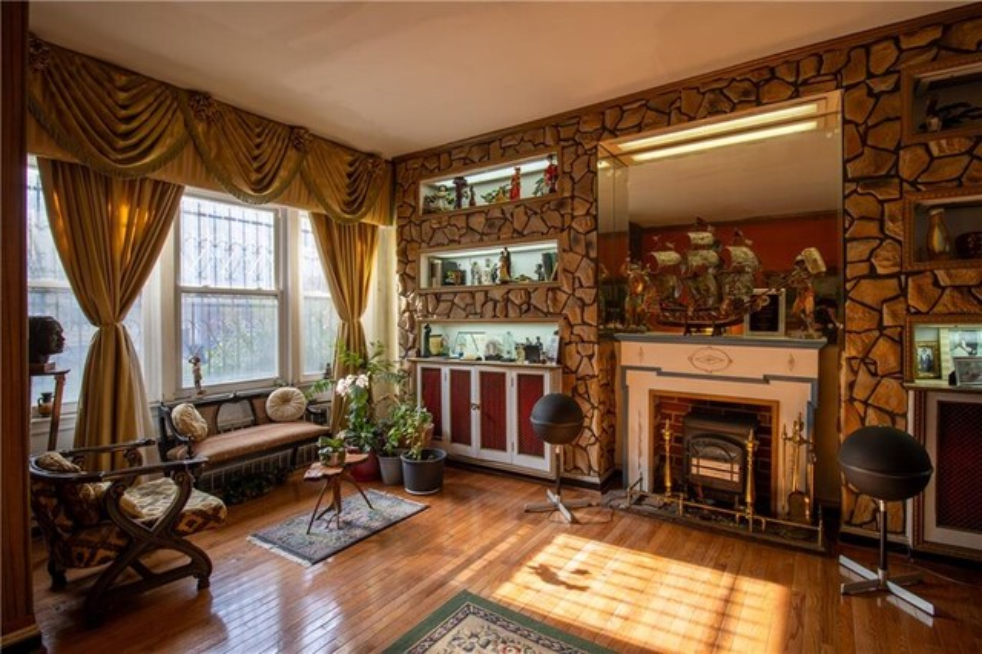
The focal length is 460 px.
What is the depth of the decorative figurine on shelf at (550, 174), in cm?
398.8
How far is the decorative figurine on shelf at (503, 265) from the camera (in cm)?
428.1
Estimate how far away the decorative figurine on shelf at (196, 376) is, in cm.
374.6
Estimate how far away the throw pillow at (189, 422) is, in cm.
336.3
